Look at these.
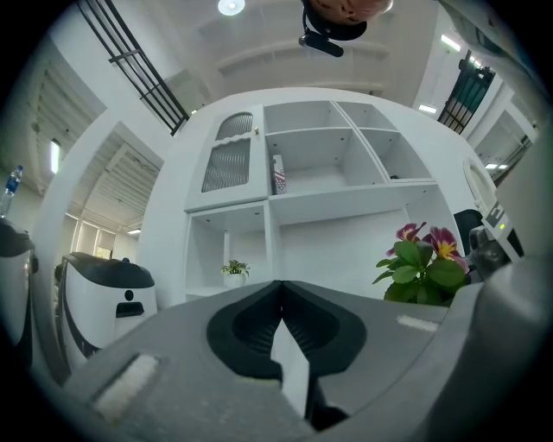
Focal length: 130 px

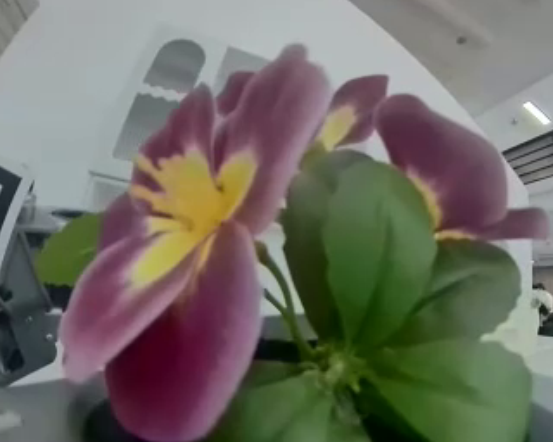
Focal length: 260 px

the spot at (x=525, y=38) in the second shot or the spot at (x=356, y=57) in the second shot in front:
the spot at (x=356, y=57) in the second shot
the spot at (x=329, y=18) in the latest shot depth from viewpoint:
147 centimetres
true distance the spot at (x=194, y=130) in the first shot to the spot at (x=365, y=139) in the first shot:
196 centimetres
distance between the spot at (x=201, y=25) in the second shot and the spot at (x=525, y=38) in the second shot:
525 centimetres
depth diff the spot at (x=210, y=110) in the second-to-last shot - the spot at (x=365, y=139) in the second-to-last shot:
116 centimetres
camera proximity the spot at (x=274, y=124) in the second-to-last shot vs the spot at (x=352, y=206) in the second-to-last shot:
the spot at (x=352, y=206) in the second-to-last shot
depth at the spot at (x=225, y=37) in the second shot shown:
100 centimetres
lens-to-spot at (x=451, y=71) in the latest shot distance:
382 centimetres
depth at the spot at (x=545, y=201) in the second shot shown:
258 centimetres
